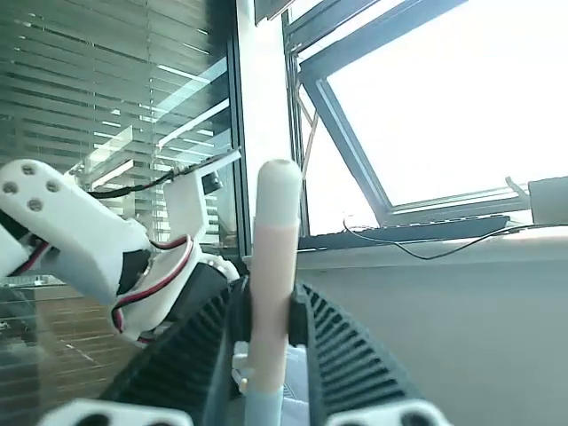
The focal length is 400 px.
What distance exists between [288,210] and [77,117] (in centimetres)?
72.5

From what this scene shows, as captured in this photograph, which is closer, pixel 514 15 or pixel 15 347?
pixel 15 347

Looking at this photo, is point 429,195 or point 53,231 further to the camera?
point 429,195

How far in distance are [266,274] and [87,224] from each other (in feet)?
0.333

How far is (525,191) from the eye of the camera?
797 mm

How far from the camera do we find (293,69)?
975 millimetres

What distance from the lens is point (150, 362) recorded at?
8.8cm

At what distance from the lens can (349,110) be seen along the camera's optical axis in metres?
1.008

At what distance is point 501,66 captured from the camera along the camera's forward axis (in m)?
0.725

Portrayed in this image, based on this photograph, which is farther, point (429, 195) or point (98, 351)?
point (429, 195)

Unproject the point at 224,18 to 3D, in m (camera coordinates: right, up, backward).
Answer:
(-0.164, 0.450, -0.925)

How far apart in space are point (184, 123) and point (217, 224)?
0.717ft

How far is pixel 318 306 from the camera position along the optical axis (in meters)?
0.110

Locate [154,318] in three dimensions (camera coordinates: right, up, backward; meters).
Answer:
(-0.066, -0.049, -0.189)

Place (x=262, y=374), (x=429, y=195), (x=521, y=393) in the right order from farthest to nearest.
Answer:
(x=429, y=195) → (x=521, y=393) → (x=262, y=374)

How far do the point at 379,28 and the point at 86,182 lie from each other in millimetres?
630

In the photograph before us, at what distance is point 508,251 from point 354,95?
63.8cm

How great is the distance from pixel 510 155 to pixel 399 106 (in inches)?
10.01

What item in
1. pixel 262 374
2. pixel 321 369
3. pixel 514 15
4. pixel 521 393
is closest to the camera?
pixel 321 369

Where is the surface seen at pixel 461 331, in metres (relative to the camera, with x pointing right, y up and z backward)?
(0.205, -0.146, -0.497)

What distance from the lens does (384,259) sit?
1.778 ft

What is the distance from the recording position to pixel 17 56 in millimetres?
650

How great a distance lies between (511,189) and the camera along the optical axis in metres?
0.831
